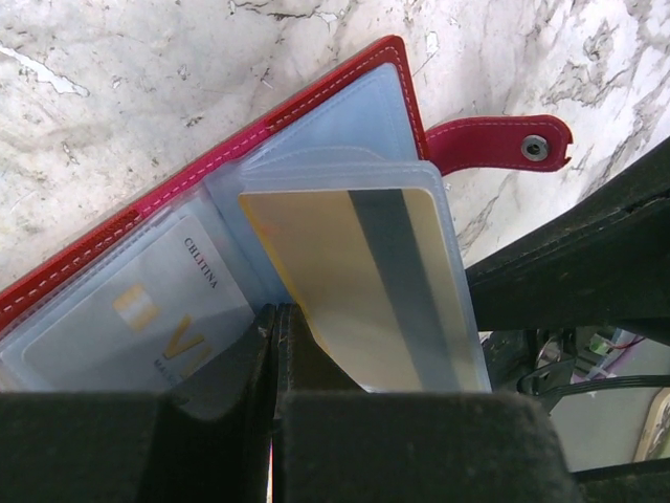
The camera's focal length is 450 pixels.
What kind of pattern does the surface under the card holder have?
Marble-like grey veining
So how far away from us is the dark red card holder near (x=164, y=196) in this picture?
about 116 mm
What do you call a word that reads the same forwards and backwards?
It's called a palindrome.
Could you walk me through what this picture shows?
An open red card holder with clear plastic sleeves lies on a white, grey-veined surface, with cards tucked into the sleeves. Dark gripper parts cover the bottom and right side of the view, and some cables show at the lower right.
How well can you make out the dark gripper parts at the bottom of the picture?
Poorly; they're very dark with little detail
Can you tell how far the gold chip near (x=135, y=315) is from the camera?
about 113 mm
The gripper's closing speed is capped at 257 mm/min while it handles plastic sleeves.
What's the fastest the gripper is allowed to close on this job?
257 mm/min
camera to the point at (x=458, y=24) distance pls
about 175 mm
